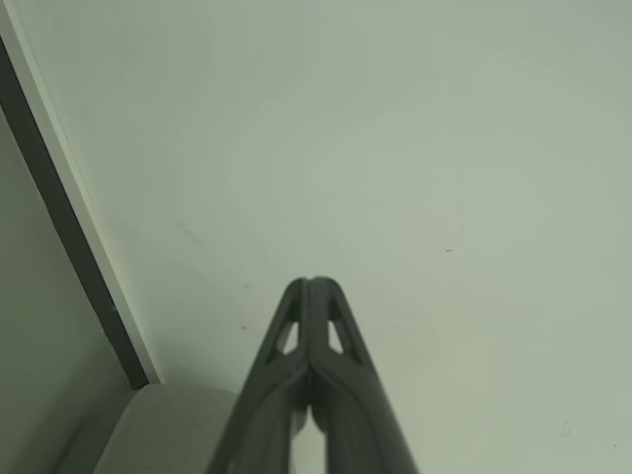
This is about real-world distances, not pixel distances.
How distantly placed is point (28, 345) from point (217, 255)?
30.3 cm

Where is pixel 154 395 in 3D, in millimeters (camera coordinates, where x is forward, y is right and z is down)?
(831, -293, 290)

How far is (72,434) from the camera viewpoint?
72.4 centimetres

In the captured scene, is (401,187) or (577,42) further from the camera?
(401,187)

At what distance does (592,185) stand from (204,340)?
0.603 metres

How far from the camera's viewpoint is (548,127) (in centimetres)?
52.2

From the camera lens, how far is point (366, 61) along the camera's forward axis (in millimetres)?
558

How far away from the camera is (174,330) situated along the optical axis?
77.2 cm

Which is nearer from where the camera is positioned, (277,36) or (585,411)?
(277,36)

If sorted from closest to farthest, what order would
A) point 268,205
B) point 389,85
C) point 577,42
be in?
point 577,42
point 389,85
point 268,205

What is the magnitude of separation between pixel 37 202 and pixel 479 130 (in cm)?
61.4

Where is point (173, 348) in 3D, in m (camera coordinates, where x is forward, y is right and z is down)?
(0.792, -0.242, 0.193)

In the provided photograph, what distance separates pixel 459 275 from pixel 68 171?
0.541 meters

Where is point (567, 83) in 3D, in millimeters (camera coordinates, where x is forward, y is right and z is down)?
(497, 261, -159)

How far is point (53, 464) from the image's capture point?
0.674m

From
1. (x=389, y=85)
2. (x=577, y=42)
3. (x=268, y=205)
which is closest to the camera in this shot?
(x=577, y=42)

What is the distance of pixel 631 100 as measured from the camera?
49.1 cm

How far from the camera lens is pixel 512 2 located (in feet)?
1.583

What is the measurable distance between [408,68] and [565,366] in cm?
47.7

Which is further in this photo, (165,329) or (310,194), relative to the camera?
(165,329)

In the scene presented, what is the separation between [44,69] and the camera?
0.569 meters

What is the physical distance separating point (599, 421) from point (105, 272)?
810 millimetres

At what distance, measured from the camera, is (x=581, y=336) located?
0.645 metres
